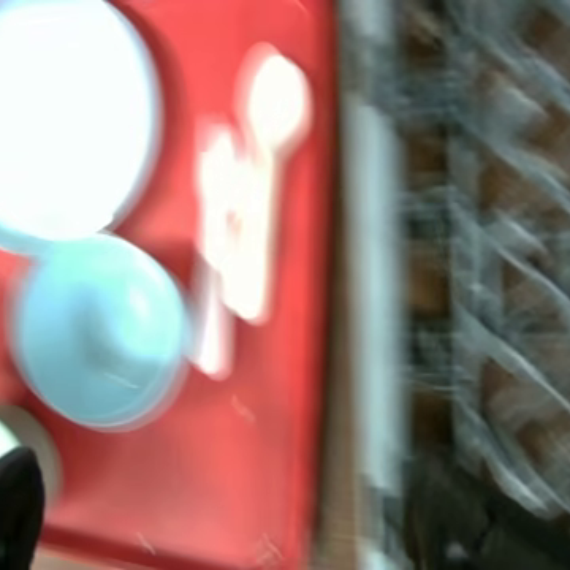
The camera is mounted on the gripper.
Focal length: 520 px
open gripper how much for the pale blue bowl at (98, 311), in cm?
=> The pale blue bowl at (98, 311) measures 11.8 cm across.
